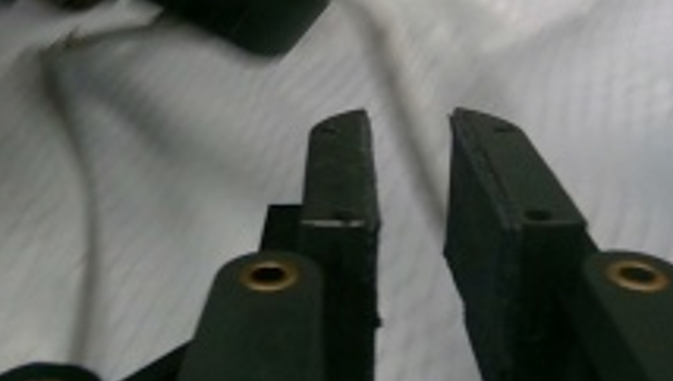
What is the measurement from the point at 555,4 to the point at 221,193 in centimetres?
12.9

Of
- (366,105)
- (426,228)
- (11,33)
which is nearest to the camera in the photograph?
(426,228)

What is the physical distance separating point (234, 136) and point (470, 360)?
9.5 cm

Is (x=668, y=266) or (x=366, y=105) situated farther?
(x=366, y=105)

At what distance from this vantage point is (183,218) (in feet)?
0.62

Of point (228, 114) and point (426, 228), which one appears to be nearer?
point (426, 228)

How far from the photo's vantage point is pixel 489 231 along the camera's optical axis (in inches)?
3.23

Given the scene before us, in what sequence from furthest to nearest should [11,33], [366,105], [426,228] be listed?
[11,33] → [366,105] → [426,228]

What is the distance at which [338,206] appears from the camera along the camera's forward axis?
0.08 m

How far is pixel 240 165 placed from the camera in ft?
0.65

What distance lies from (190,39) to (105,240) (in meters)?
0.08

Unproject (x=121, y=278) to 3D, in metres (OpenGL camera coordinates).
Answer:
(-0.055, -0.022, -0.180)

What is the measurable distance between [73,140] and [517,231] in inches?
6.77

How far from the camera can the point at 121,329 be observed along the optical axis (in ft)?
0.56

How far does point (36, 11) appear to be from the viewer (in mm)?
260

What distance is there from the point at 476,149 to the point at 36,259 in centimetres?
13.9

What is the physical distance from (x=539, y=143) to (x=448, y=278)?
5.2 centimetres

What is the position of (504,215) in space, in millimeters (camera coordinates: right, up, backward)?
(19, -3, -78)

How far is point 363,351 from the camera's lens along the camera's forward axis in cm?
8.0

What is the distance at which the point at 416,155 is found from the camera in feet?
0.63

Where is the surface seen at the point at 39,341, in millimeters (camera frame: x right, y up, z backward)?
(-72, -36, -172)

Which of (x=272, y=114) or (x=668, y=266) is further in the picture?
(x=272, y=114)

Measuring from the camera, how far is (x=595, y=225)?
0.17 metres
